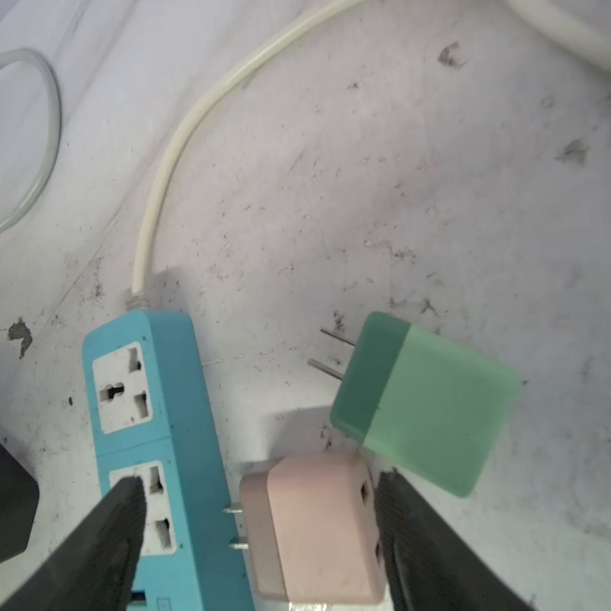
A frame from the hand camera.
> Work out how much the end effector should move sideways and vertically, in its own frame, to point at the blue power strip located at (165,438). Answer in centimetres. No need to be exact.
4 cm to the left, 3 cm down
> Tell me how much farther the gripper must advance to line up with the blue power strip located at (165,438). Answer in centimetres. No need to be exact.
4 cm
